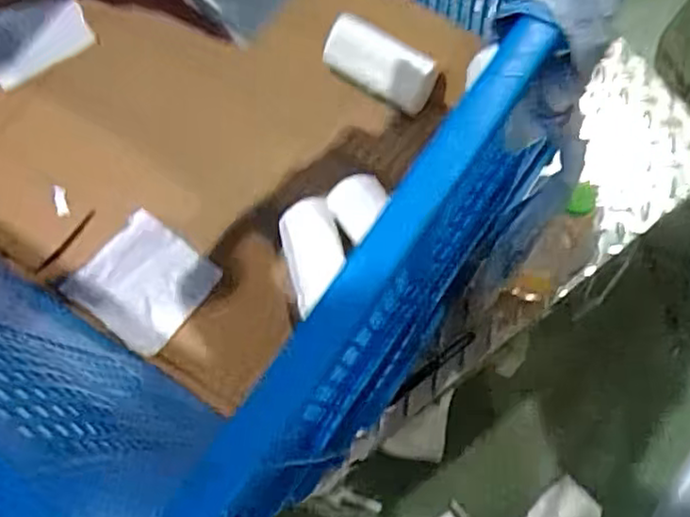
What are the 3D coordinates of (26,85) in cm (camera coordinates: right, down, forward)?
(-40.1, -22.0, 90.4)

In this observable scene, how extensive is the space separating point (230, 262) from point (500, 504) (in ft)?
2.226

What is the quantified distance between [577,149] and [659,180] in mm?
456

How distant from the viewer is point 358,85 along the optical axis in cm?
79.5

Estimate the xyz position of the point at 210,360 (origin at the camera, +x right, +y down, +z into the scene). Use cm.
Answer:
(-14.6, 11.2, 76.1)

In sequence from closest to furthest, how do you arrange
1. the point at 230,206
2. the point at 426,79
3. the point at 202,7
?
1. the point at 202,7
2. the point at 426,79
3. the point at 230,206

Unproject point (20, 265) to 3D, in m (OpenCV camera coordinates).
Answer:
(-0.366, 0.008, 0.807)

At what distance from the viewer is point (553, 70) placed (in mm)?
321

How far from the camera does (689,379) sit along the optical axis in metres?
1.179

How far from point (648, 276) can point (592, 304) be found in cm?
10.6

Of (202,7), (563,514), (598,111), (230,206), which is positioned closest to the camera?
(202,7)

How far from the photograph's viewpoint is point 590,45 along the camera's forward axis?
307mm

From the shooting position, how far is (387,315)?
458 mm

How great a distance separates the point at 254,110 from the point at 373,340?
49.1 centimetres

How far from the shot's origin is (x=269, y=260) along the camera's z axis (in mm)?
773

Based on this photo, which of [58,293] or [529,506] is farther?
[529,506]

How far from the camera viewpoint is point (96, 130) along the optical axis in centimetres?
92.1

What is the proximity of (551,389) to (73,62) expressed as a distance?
890 mm

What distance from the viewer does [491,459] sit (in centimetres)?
115.4

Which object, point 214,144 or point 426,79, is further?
point 214,144

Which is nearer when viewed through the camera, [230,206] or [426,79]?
[426,79]

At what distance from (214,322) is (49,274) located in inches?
7.89

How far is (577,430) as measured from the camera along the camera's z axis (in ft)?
3.764
